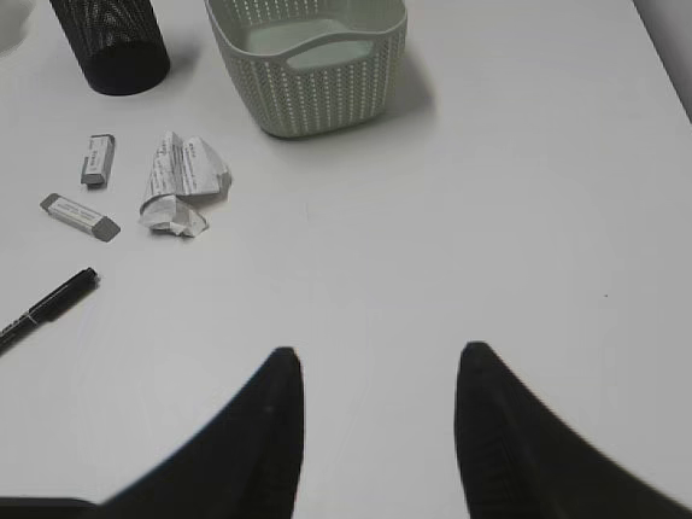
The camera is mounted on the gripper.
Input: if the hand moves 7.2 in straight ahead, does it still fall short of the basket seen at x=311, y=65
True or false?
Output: True.
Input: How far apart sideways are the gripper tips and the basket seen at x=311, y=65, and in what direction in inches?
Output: Left: 2 in.
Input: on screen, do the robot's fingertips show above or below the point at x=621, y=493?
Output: Above.
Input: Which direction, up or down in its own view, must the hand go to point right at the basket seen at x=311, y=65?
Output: Up.
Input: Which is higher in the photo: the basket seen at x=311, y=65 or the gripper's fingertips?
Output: The basket seen at x=311, y=65.
